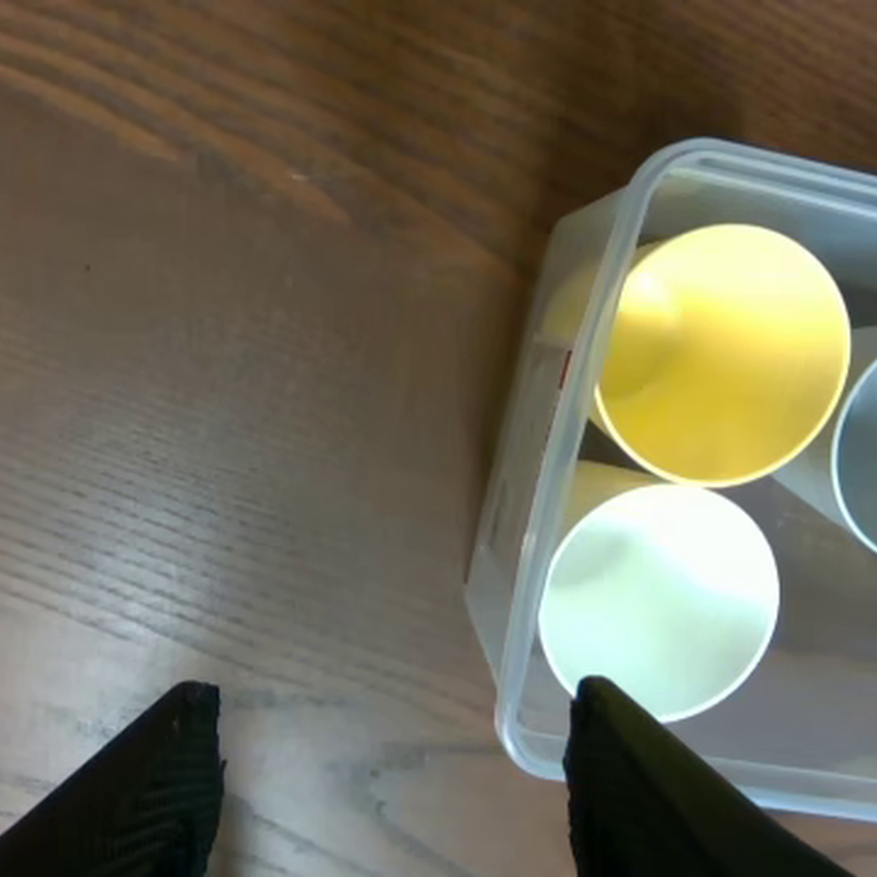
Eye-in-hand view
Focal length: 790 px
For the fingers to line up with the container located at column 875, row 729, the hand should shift 23.0 cm to the right.
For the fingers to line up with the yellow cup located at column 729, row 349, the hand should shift 12.2 cm to the right.
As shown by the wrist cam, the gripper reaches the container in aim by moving down.
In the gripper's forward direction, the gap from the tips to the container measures 19.6 cm.
